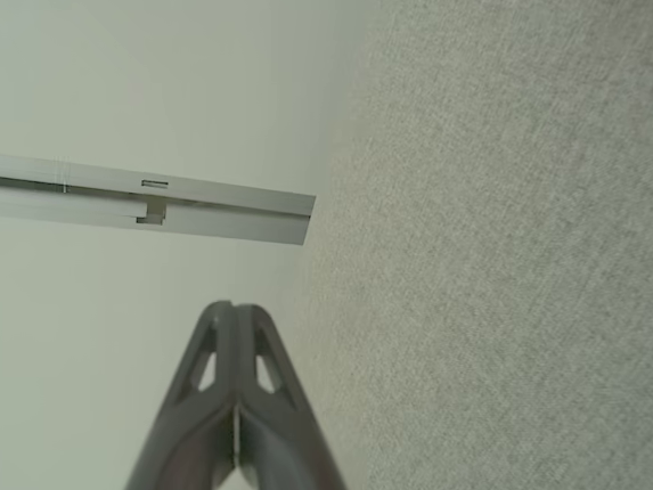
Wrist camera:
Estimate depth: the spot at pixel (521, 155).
214 mm

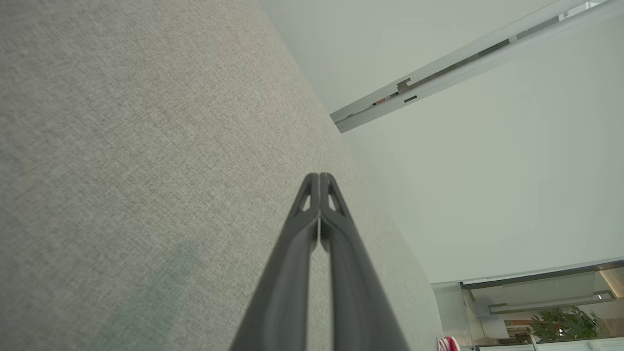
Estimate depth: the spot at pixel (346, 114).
726 mm

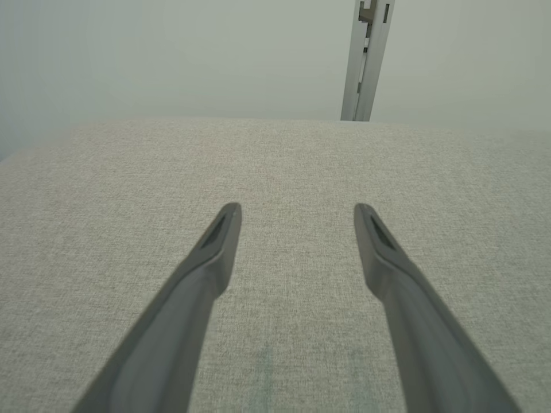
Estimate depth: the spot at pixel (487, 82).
618 mm

